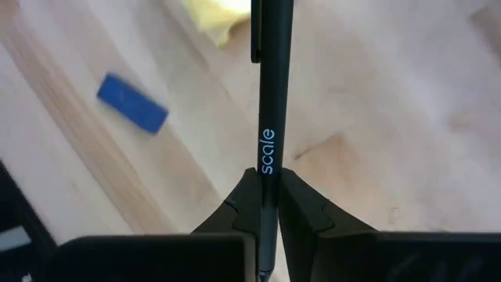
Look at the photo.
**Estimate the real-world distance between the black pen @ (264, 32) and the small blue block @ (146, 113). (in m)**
The distance is about 0.125 m.

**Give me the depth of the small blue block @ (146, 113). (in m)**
Depth: 0.176 m.

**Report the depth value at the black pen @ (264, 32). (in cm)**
Looks like 7.9 cm.

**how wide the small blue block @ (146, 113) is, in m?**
Probably around 0.019 m.

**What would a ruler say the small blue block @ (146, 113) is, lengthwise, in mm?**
52 mm.

